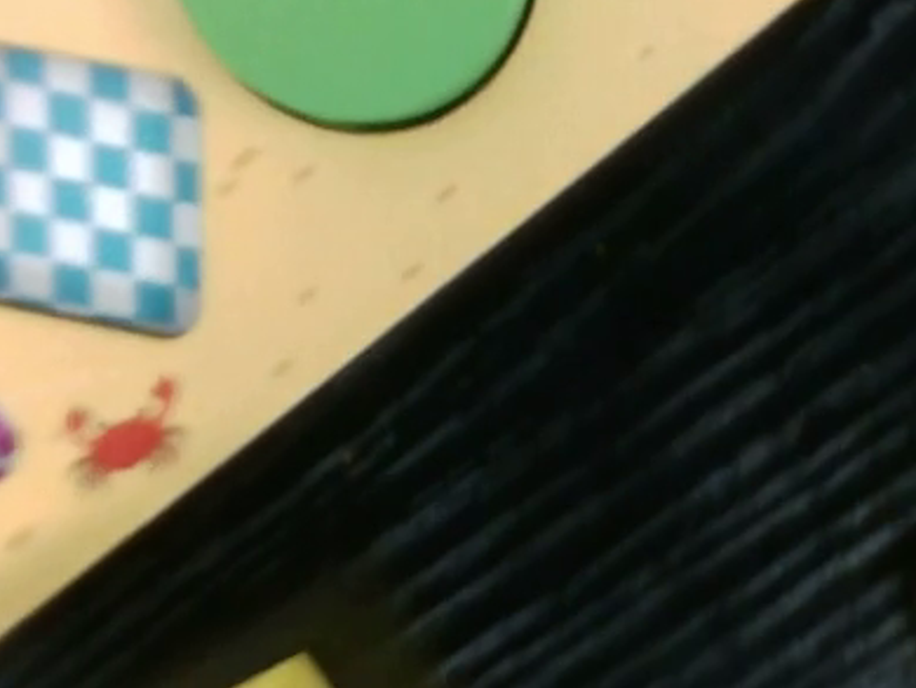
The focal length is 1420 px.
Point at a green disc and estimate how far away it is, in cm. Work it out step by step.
Pixel: (355, 3)
Endpoints: (191, 17), (527, 17)
Size in the image = 527 - 191 = 336 px
True size ≈ 3.3 cm
Depth = focal length * true size / size in the image = 1420 * 3.3 / 336 = 13.9 cm
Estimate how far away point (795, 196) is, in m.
0.151
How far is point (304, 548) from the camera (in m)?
0.159
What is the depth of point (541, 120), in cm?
15.1
